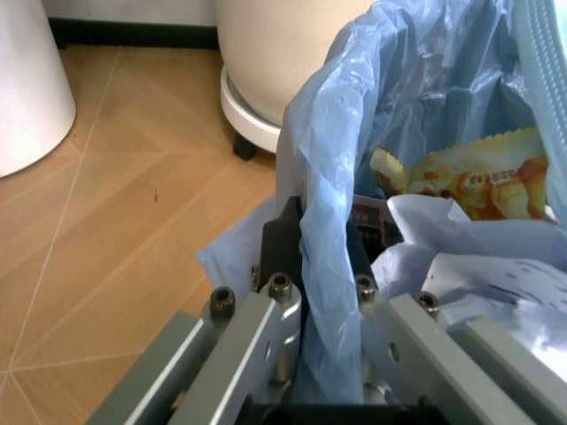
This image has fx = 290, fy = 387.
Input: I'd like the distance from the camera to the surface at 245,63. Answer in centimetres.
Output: Roughly 61cm.
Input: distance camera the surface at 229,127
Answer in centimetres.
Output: 83cm, roughly.
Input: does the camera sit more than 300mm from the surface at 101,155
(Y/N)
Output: Y.
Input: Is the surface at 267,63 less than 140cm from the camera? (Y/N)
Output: Y.
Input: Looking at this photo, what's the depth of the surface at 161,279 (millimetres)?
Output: Maybe 566mm.
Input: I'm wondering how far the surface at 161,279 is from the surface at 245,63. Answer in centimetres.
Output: My estimate is 38cm.
